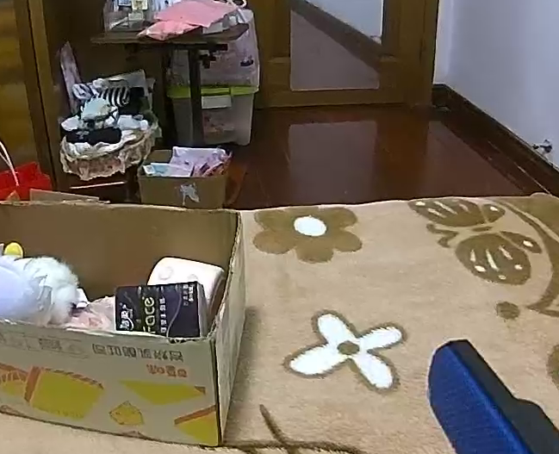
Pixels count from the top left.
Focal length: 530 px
### What's the depth to pixel (454, 49)? A rough figure will do. Answer in a sentence.
Pixel (454, 49) sits about 2.1 m away.

### How much farther off is pixel (500, 1) than pixel (397, 214)? A rough figure will do. Tell me briefly.
Around 1.1 m deeper.

### Is pixel (27, 156) nearer than 4 m to the camera or not?
yes

### depth of pixel (465, 133)
A rough figure will do. Tell me briefly.
2.1 m from the camera.

### How far away from the viewer does pixel (434, 11) sit? A rough figure will do. Tell me briefly.
Estimated at 2.1 m.

### Depth of pixel (471, 86) from the viewer? A rough figure will do. Tell me briefly.
Maybe 2.0 m.

### Estimate the distance that separates pixel (465, 133) and pixel (454, 49). A rough figure will do. Tell me briefly.
Best guess: 0.4 m.

